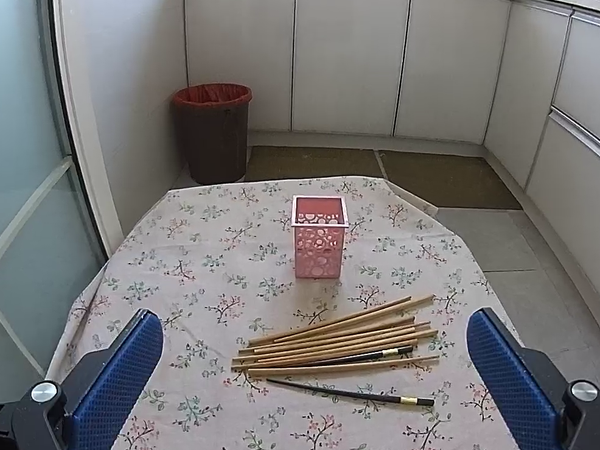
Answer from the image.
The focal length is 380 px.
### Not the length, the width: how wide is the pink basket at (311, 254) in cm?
6.8

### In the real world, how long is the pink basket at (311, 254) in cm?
12.0

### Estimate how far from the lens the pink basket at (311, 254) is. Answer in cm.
52.7

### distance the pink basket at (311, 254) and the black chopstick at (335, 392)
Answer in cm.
19.9

